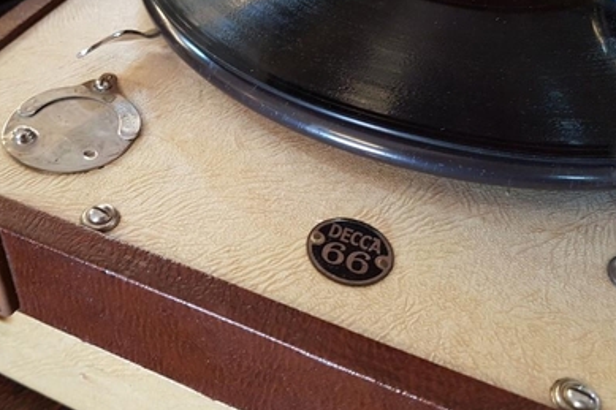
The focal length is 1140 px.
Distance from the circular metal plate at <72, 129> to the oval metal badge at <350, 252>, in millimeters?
102 millimetres

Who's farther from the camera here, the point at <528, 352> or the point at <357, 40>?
the point at <357, 40>

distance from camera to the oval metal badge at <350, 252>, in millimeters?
339 millimetres

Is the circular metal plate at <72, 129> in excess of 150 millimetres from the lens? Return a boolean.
true

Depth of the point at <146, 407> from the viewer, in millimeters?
387 millimetres

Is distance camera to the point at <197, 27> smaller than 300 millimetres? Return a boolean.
false

